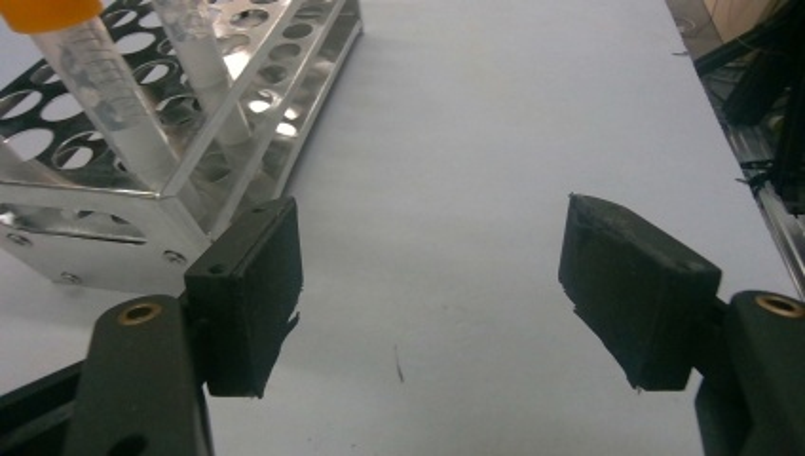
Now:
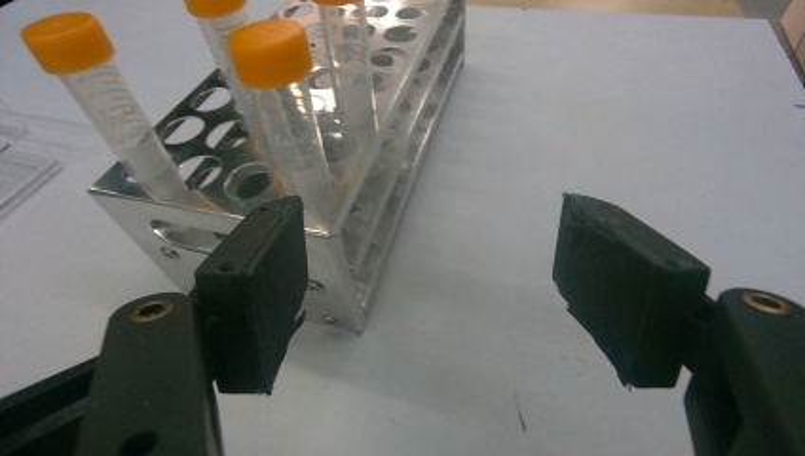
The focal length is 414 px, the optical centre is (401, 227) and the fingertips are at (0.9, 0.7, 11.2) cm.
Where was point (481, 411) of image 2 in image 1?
[360, 367]
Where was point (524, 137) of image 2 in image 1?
[419, 100]
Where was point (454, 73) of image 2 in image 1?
[350, 41]
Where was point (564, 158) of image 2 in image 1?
[458, 117]
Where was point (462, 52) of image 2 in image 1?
[359, 20]
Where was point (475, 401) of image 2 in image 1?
[355, 358]
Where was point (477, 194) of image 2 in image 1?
[369, 159]
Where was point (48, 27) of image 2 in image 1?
out of view
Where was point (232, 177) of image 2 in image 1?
[63, 148]
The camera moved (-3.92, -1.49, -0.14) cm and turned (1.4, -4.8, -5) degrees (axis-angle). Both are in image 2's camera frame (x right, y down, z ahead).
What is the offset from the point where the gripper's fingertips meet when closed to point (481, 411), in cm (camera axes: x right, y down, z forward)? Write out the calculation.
Match in image 1: (360, 367)
Lens distortion: small
Corrected for the turn = (360, 367) rotated by (-1.4, 4.8, 5) degrees = (382, 375)
Disparity in x = 382 - 481 = -99 px
Pixels from centre = 382 - 401 = -19 px
Depth = (focal length × move right - pixels from centre × move ahead) / disparity = (414 × (-3.92) - (-19) × (-0.14)) / (-99) = (-1622.88 - 2.66) / (-99) = -1625.54 / (-99) = 16.4 cm
Right of the camera = (x - centre x) × depth / focal length = (481 - 401) × 16.4 / 414 = 3.2 cm
Down from the camera = (y - centre y) × depth / focal length = (411 - 227) × 16.4 / 414 = 7.3 cm
From the fingertips = (right, down, depth) - fingertips = (3.2, 7.3, 16.4) - (0.9, 0.7, 11.2) = (2.3, 6.6, 5.2) cm
Between the fingers? no
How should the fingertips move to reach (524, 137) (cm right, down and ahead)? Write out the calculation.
Match in image 1: (419, 100)
Lens distortion: small
Corrected for the turn = (419, 100) rotated by (-1.4, 4.8, 5) degrees = (464, 114)
Disparity in x = 464 - 524 = -60 px
Pixels from centre = 464 - 401 = 63 px
Depth = (focal length × move right - pixels from centre × move ahead) / disparity = (414 × (-3.92) - 63 × (-0.14)) / (-60) = (-1622.88 - (-8.82)) / (-60) = -1614.06 / (-60) = 26.9 cm
Right of the camera = (x - centre x) × depth / focal length = (524 - 401) × 26.9 / 414 = 8.0 cm
Down from the camera = (y - centre y) × depth / focal length = (137 - 227) × 26.9 / 414 = -5.8 cm
From the fingertips = (right, down, depth) - fingertips = (8.0, -5.8, 26.9) - (0.9, 0.7, 11.2) = (7.1, -6.5, 15.7) cm
Between the fingers? no
